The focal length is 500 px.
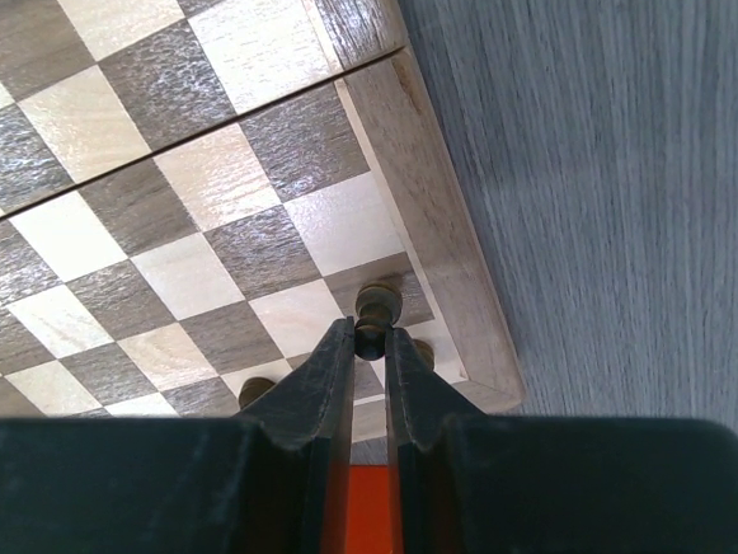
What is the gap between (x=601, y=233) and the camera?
181 millimetres

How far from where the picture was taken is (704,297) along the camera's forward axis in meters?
0.19

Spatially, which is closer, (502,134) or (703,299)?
(502,134)

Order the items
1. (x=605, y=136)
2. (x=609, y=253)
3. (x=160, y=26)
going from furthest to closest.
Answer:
(x=609, y=253)
(x=605, y=136)
(x=160, y=26)

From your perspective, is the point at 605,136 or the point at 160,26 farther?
the point at 605,136

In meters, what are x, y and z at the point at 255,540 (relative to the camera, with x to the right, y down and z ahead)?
(-0.010, 0.023, 0.044)

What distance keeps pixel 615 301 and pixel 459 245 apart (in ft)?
0.27

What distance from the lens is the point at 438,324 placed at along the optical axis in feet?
0.59

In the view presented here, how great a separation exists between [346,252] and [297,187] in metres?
0.03

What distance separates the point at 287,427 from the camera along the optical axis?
0.07 m

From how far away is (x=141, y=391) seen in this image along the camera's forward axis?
0.21 meters

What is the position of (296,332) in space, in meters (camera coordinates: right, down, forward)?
(-0.027, 0.021, 0.187)

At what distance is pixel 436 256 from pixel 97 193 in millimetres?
112

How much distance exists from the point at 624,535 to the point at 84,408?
0.796 ft

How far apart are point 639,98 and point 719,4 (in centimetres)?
3.1

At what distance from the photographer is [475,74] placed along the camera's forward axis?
0.508 feet

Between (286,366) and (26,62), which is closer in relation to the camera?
(26,62)

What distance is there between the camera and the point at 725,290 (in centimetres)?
18.9

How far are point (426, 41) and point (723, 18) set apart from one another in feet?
0.28

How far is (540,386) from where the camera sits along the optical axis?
0.23 meters

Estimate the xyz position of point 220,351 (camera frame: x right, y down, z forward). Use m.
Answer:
(-0.058, 0.029, 0.196)

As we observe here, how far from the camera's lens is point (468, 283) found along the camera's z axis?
0.552 ft

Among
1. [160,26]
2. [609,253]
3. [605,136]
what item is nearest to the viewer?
[160,26]
